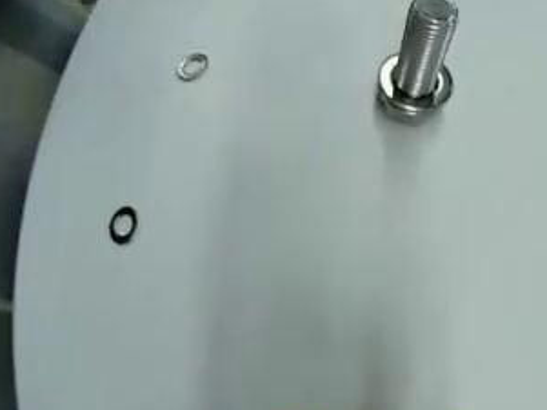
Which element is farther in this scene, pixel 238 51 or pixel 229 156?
pixel 238 51

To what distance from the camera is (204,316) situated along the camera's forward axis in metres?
0.168

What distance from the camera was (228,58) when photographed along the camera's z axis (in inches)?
8.29

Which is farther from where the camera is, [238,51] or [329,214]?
[238,51]

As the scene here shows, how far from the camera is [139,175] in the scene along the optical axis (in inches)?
7.77

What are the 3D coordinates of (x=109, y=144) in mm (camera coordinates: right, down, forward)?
(-96, -37, 209)

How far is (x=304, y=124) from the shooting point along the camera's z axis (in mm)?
188

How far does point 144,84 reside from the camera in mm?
217

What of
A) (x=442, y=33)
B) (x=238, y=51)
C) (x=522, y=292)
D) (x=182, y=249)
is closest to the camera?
(x=442, y=33)

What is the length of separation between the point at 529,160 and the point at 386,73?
0.085 meters

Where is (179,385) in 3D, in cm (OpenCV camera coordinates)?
(-4.8, 8.0, 16.1)

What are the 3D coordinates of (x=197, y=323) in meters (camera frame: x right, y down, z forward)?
(-0.036, 0.052, 0.168)

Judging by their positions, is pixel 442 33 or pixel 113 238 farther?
pixel 113 238

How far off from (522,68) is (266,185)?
6.25 inches

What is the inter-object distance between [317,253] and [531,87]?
0.151m

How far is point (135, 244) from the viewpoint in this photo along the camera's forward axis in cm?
18.6

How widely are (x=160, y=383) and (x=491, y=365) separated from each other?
0.502 feet

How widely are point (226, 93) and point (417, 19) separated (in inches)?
4.29

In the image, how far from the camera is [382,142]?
0.178 meters

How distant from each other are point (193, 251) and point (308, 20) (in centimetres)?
14.4

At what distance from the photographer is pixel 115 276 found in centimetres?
18.3

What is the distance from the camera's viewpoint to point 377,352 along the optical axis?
15.0 cm

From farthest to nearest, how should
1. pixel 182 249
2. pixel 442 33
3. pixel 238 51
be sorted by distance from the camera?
pixel 238 51 > pixel 182 249 > pixel 442 33
